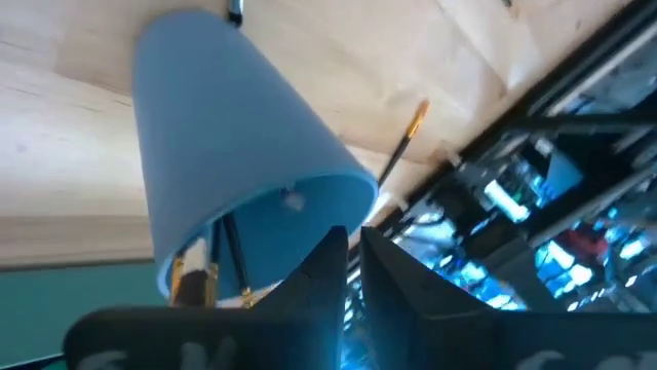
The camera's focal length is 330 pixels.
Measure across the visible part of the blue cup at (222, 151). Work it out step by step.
Real span ~ 6.9 cm
Opposite edges: (141, 163), (334, 136)
Span in the image = sqrt((334 - 141)**2 + (163 - 136)**2) = 195 px
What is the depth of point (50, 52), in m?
0.15
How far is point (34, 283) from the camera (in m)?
0.24
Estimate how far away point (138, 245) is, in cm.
29.2
